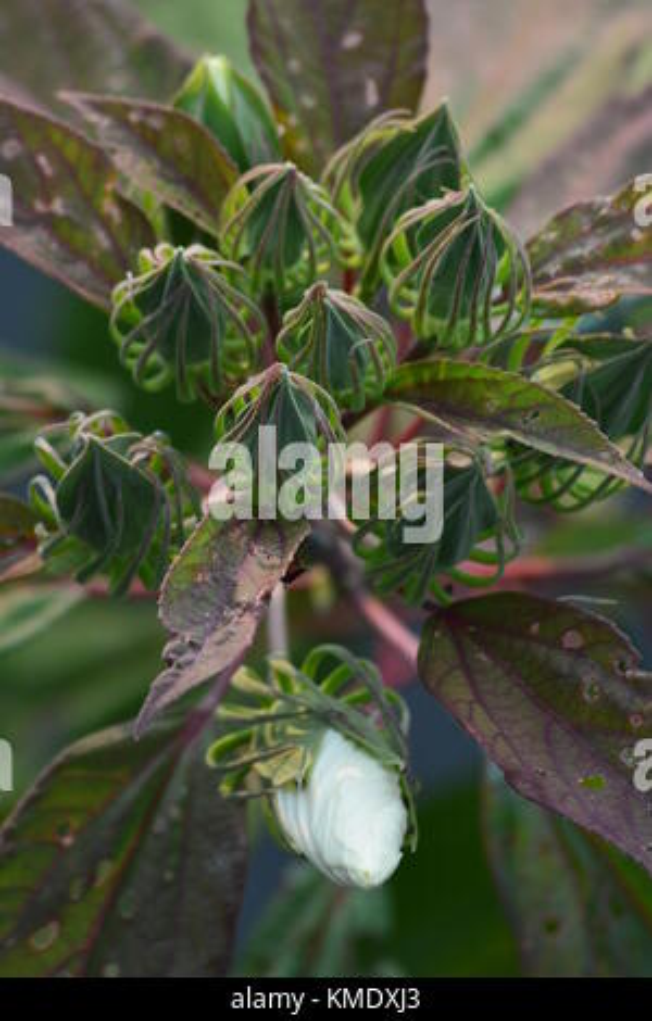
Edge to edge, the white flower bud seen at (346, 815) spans 22 millimetres.
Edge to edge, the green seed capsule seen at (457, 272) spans 26 millimetres.
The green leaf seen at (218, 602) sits 425 millimetres from the camera.
